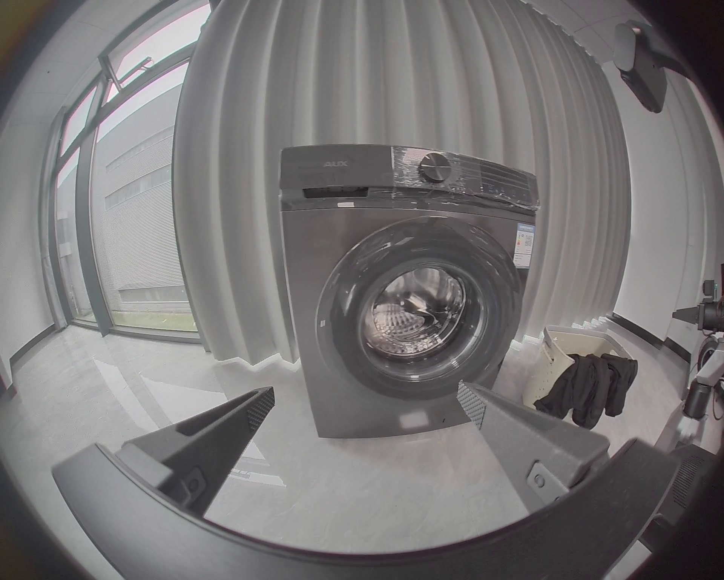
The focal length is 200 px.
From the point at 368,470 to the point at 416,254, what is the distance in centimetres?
65.0

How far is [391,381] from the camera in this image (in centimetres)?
46.1

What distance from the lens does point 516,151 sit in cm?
70.1

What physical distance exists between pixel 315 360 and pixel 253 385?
0.619 m

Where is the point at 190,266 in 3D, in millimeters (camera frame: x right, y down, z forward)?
(-820, -112, 752)

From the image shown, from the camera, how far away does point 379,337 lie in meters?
0.532

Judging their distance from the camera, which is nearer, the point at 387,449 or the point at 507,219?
the point at 507,219

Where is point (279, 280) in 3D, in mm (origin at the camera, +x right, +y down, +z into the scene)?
(-353, -42, 812)

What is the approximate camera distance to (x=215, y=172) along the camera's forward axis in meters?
0.627

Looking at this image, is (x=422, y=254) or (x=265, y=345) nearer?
(x=422, y=254)

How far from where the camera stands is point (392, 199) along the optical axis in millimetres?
345

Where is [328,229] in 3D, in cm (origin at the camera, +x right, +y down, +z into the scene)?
(-6.3, -11.5, 36.1)

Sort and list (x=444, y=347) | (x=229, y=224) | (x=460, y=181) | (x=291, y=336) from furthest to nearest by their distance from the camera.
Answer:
(x=291, y=336) → (x=229, y=224) → (x=444, y=347) → (x=460, y=181)

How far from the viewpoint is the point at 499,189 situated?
33.9 centimetres

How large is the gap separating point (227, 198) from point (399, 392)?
3.111 ft

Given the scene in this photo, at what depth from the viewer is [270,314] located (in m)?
0.891

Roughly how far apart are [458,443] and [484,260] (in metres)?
0.637

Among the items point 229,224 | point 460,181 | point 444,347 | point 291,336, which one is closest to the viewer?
point 460,181

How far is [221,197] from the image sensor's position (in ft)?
2.165

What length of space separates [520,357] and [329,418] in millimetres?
1121

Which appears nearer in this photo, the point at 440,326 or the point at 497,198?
the point at 497,198

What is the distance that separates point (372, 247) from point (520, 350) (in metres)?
1.276

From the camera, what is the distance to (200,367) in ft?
2.897
